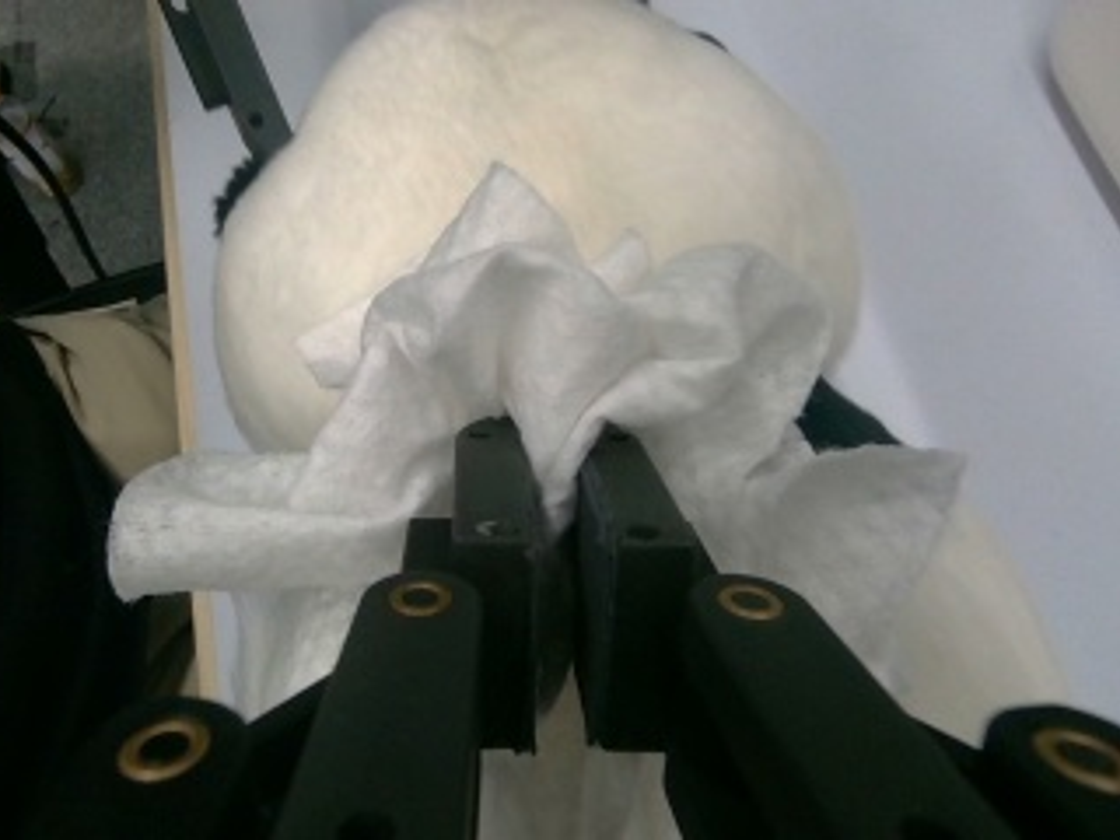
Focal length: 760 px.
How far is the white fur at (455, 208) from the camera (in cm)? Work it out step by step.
Actual size ≈ 12.9 cm
Edge pixels: (221, 250), (817, 144)
Size in the image = √((817 − 221)² + (250 − 144)²) = 605 px
Depth = focal length × actual size ÷ size in the image = 760 × 12.9 ÷ 605 = 16.2 cm
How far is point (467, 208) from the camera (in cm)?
11.9
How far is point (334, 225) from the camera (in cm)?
14.7
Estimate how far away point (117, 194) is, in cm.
115.7
